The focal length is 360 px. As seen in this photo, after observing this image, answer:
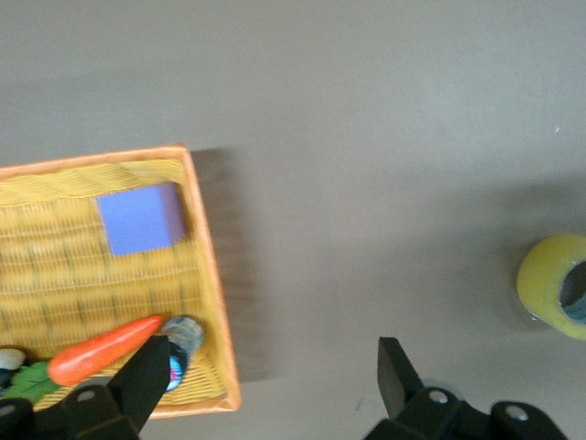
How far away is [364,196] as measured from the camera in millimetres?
412

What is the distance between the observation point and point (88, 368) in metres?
0.400

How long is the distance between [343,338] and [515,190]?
269mm

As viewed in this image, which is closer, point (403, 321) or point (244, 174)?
point (244, 174)

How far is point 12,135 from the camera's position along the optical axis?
0.398 m

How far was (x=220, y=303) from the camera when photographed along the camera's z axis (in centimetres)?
35.2

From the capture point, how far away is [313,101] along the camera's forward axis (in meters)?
0.395

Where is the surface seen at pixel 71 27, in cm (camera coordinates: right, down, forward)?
(-24.3, -21.2, 38.1)

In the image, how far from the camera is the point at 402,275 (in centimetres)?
42.8

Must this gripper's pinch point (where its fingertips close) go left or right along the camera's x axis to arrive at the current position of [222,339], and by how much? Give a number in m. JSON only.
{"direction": "left", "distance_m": 0.064}

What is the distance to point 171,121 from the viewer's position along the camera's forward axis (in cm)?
39.7

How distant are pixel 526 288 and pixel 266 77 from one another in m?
0.382

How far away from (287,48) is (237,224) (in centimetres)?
20.3

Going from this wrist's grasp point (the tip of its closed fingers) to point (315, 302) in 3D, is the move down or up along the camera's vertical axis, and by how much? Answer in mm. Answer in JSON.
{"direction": "down", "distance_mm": 32}

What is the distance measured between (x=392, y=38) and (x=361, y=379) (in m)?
0.404

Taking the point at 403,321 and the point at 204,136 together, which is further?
the point at 403,321

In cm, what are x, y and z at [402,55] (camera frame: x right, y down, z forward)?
(11.7, -18.5, 38.8)

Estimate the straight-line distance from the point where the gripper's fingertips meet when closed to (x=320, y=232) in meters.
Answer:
0.262

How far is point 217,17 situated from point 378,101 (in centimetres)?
19.7

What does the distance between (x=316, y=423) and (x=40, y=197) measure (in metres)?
0.429

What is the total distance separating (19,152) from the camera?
0.401 metres

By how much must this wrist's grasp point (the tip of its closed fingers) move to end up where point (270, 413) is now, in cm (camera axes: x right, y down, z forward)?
(-2.2, 18.2, 28.9)

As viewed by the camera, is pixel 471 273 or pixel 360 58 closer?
pixel 360 58

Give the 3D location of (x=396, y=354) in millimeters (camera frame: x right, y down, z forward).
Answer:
(37, 48, 131)

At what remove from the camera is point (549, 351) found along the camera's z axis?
44.5 cm
